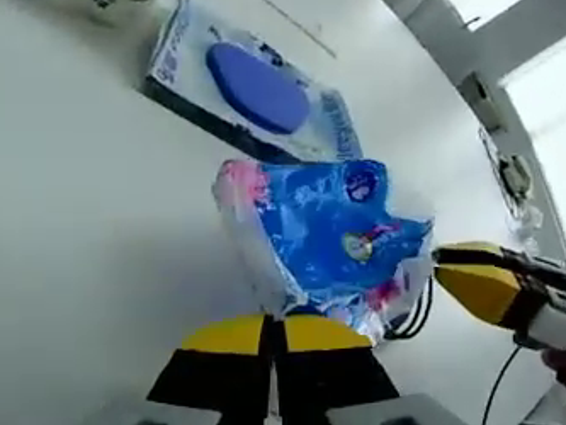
Give me the direct distance from the tissue pack at (328,232) to the blue lid at (254,85). Give it in millimeters.
165 mm

Tell me how far into the scene point (298,306) sits, measured from the camera. Give it in millimeters.
126 mm

How far off is point (75,123) from point (373,192), in millimeters?
170 mm

How much distance separates the camera from the blue lid at (254,85), in millimeters?
281 mm

